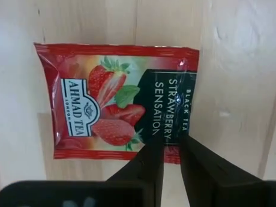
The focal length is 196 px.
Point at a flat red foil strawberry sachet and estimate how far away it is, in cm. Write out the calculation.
Location: (119, 99)
Opposite edges: (50, 101), (190, 106)
Apparent size = √((190 − 50)² + (106 − 101)²) = 140 px
True size ≈ 6.5 cm
Distance from the camera = focal length × true size / apparent size = 196 × 6.5 / 140 = 9.1 cm
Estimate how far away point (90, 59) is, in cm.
8.3
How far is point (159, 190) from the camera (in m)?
0.07
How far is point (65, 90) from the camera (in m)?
0.09
